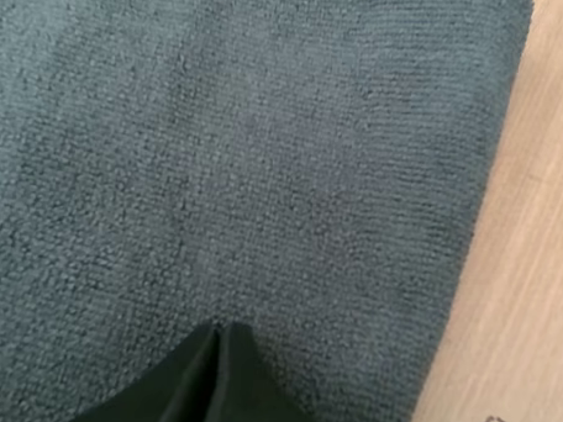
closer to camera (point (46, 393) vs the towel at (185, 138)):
Point (46, 393)
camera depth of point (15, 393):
0.110 meters
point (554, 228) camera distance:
0.144 meters
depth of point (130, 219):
0.126 meters
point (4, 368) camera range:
0.111 meters
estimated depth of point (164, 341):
0.116 meters
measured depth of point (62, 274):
0.119 meters
